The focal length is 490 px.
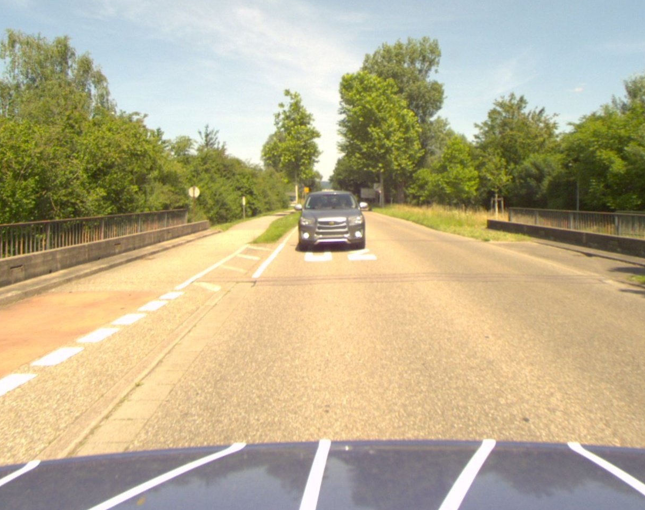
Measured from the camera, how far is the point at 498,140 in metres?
57.5

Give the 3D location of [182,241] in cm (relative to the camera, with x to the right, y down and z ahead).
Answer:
(-477, -49, 1664)

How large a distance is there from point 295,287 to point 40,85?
110 feet

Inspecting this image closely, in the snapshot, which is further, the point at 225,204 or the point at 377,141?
the point at 377,141

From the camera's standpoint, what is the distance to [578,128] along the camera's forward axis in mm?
34144

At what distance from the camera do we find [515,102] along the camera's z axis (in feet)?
183

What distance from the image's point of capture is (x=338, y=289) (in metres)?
8.45

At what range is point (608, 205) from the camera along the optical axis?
3042cm

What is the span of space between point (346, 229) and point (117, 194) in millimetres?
10850

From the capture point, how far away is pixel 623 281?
898 cm

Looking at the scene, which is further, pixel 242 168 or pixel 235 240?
pixel 242 168

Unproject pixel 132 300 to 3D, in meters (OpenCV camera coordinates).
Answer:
(-3.04, 0.70, 7.94)

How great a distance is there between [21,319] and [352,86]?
48.0 metres

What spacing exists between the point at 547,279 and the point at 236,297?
5.85 meters

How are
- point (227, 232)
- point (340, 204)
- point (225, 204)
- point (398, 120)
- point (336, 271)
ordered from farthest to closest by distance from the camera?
point (398, 120) → point (225, 204) → point (227, 232) → point (340, 204) → point (336, 271)

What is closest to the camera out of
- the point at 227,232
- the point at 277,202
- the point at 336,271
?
the point at 336,271

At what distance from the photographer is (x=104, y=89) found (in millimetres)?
31858

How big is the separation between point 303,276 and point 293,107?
34.5m

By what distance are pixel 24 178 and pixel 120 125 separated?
6.78 meters

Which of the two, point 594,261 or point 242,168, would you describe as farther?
point 242,168

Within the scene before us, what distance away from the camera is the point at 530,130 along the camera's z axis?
172 feet

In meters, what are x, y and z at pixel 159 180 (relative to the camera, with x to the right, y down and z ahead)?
(-7.43, -3.44, 21.84)

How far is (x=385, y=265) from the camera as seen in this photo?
35.5 ft
